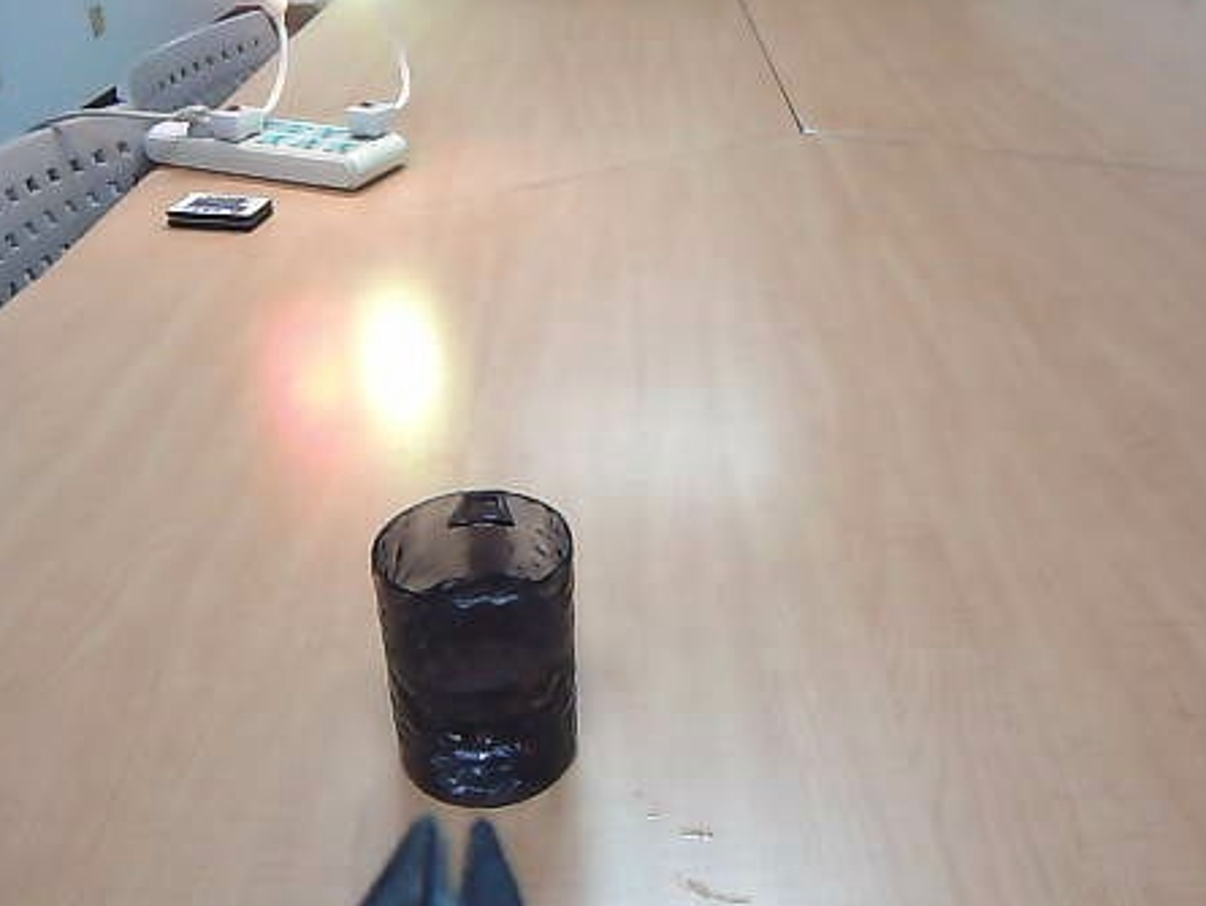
If a laser dot intended for the white power strip fell on the cup, would the dot be off to the left or right of where it should be?
right

Suppose a person claims the white power strip is closer to the lens than the cup. Is that person wrong or right?
wrong

Under the convention that brightness falls off with distance from the lens in a depth image, which object shows up more dimly, the white power strip or the cup?
the white power strip

Which way does the white power strip slide in the picture if it's pulled toward the cup, right or left?
right

